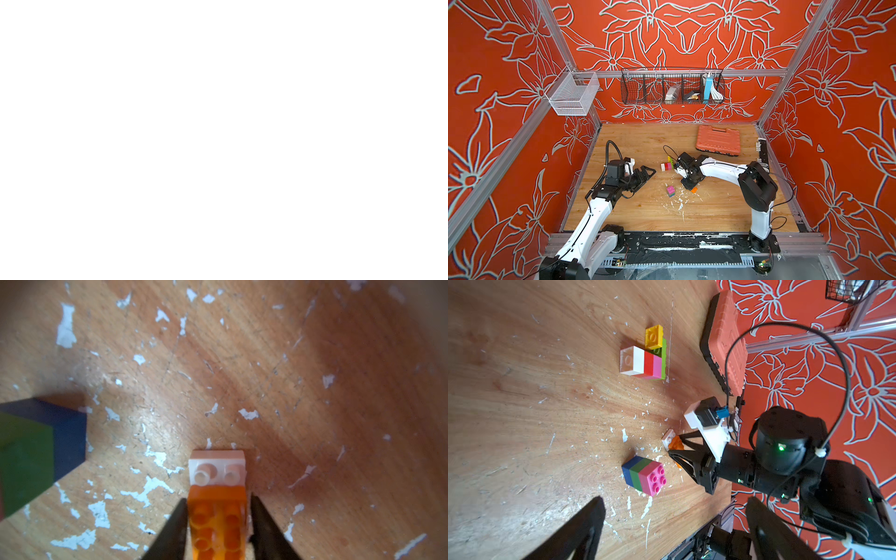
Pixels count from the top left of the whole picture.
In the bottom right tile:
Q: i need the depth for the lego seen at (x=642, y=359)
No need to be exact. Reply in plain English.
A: From the viewpoint of this photo, the lego seen at (x=642, y=359) is 23 cm away.
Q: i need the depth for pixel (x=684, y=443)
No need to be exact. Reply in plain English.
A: From the viewpoint of this photo, pixel (x=684, y=443) is 33 cm away.
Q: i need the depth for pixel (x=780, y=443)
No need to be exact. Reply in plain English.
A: From the viewpoint of this photo, pixel (x=780, y=443) is 19 cm away.
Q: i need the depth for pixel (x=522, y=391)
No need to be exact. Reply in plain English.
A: From the viewpoint of this photo, pixel (x=522, y=391) is 15 cm away.
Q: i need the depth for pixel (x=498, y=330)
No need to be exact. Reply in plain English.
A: From the viewpoint of this photo, pixel (x=498, y=330) is 14 cm away.
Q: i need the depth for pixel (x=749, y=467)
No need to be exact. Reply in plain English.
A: From the viewpoint of this photo, pixel (x=749, y=467) is 25 cm away.
